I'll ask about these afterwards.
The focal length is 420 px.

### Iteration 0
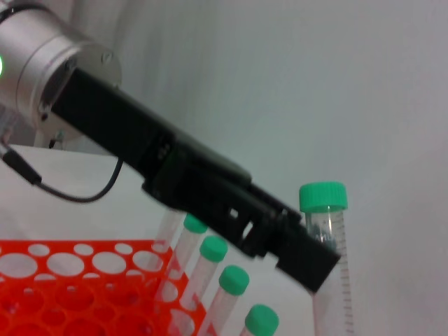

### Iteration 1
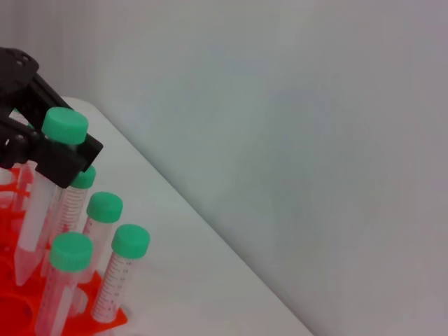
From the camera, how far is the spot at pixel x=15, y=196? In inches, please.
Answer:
14.0
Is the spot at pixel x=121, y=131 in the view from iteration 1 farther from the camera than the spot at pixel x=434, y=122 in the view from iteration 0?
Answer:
yes
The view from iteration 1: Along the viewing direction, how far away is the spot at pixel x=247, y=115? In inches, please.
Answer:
19.7
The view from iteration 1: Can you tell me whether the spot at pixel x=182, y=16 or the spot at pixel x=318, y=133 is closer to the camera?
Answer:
spot at pixel x=318, y=133
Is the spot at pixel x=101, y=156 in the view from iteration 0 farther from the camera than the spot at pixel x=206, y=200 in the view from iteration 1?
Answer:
yes
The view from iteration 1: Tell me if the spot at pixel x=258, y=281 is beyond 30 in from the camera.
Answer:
no
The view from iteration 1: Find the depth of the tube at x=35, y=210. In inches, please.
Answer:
9.8
